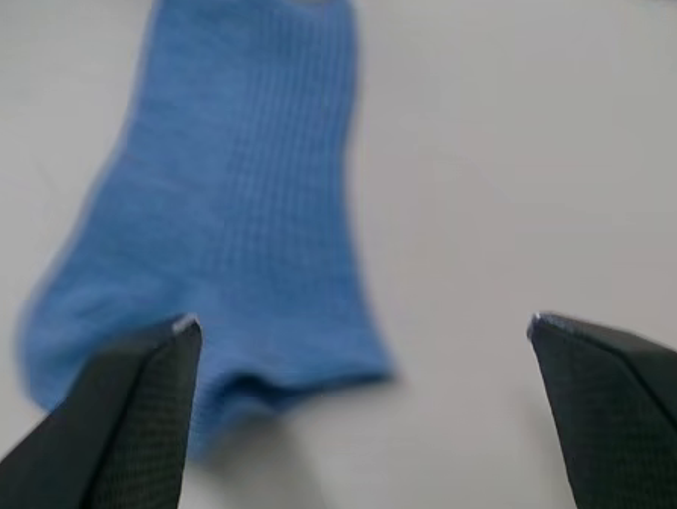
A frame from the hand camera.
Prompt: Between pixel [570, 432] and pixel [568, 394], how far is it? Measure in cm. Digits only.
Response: 0.6

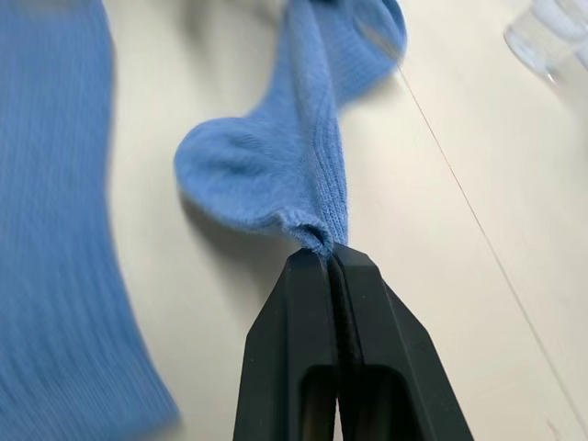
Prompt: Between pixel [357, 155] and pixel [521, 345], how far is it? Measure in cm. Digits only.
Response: 14.0

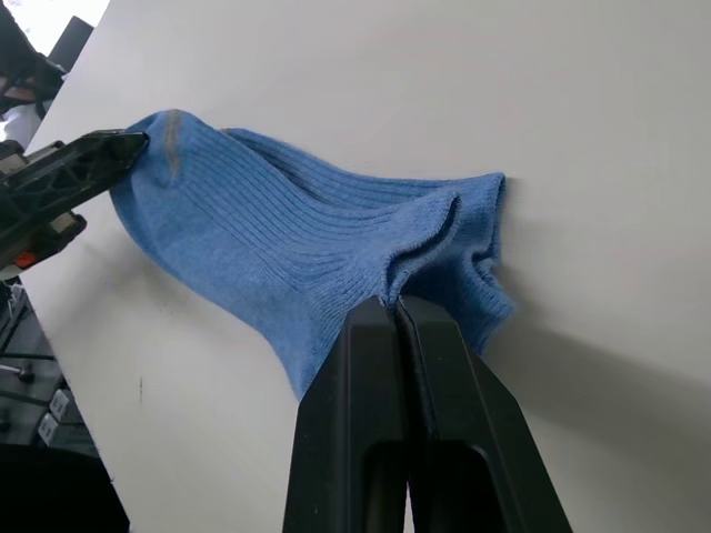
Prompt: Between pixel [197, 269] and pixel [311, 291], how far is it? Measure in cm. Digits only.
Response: 7.3

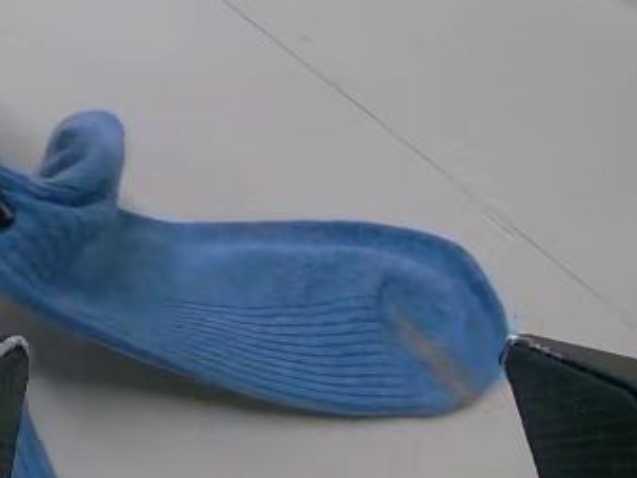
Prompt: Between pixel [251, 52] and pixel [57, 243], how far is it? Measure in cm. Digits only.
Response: 19.5

